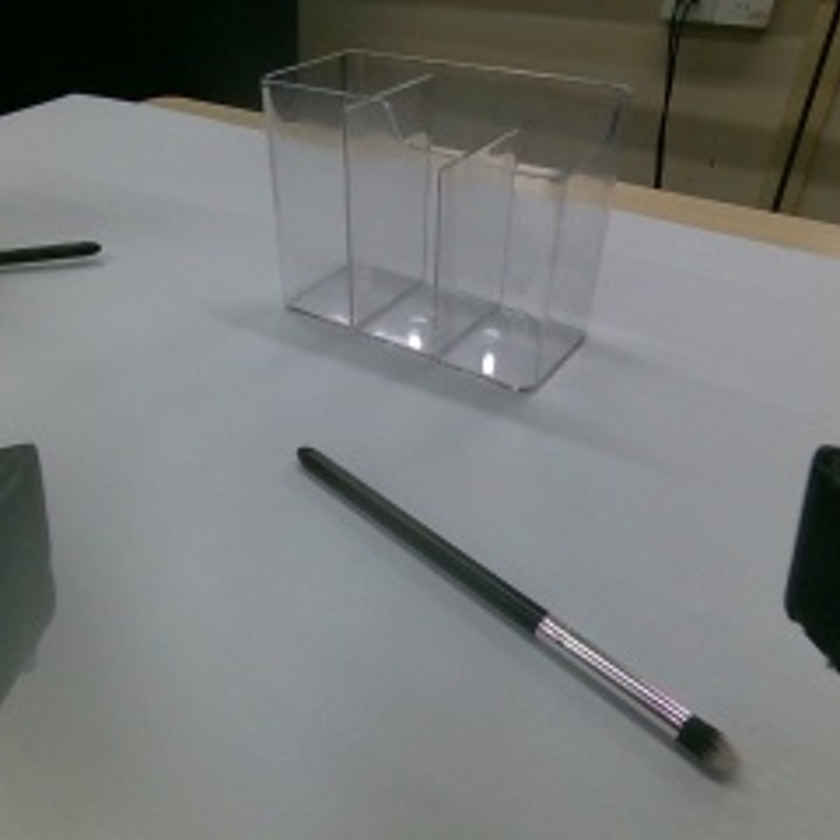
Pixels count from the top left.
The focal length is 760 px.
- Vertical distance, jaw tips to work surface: 0.097 m
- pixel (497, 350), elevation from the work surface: 0.016 m
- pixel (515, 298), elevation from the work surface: 0.039 m
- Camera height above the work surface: 0.170 m
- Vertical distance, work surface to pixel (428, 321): 0.018 m
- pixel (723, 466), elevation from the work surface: 0.000 m
